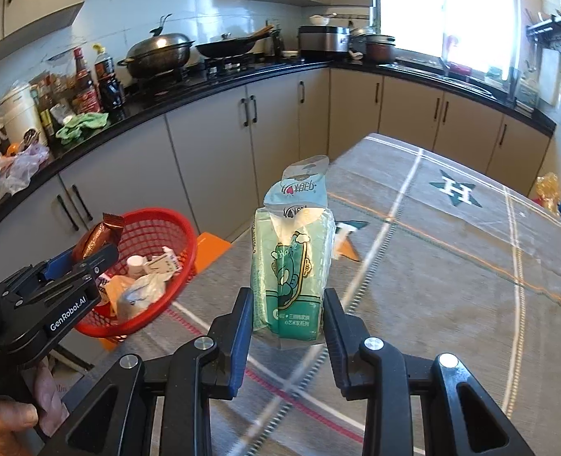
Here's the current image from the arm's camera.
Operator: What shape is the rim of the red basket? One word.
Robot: Round
Operator: Depth to the green tissue pack near (x=290, y=266), please. Answer in a sentence.
Robot: Seen from the camera, the green tissue pack near (x=290, y=266) lies at a depth of 11.7 centimetres.
Operator: Looking at this photo, what's the depth of the spot near (x=135, y=263)? Answer in a sentence.
Robot: The range from the camera to the spot near (x=135, y=263) is 34.6 centimetres.
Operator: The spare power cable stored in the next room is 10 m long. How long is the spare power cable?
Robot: The spare power cable is 10 m long.
Operator: What's the depth to the table near (x=455, y=274)? Answer in a sentence.
Robot: The distance between the lens and the table near (x=455, y=274) is 23.9 centimetres.
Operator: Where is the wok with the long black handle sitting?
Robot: It's on the stove on the black countertop.
Operator: How far into the scene is the spot near (x=212, y=247), counting from the camera? Answer in a sentence.
Robot: The camera sees the spot near (x=212, y=247) at a depth of 52.1 centimetres.
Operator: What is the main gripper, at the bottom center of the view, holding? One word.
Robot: Packet
